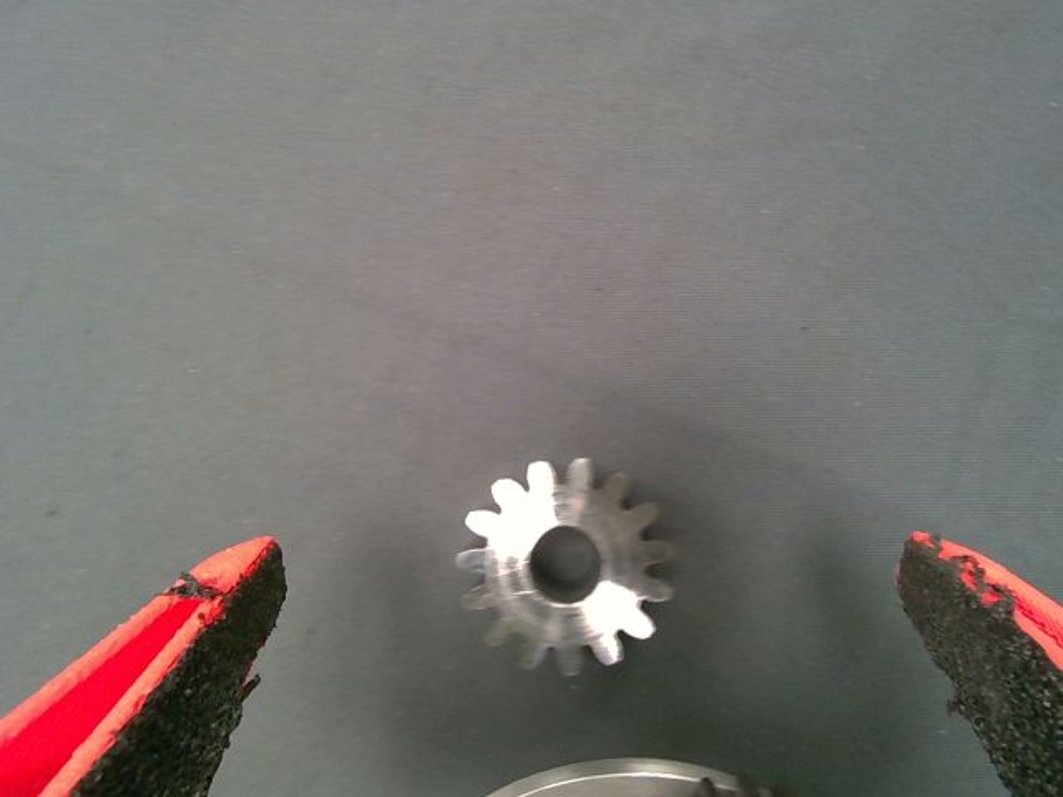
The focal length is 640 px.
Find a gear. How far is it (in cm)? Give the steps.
Location: (562, 563)
Edge pixels: (558, 480), (573, 674)
Apparent size = √((573 − 558)² + (674 − 480)²) = 195 px
Physical size ≈ 3.8 cm
Distance = focal length × physical size / apparent size = 640 × 3.8 / 195 = 12.5 cm
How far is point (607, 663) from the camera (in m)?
0.128
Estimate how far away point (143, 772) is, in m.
0.063
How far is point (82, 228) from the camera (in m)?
0.154
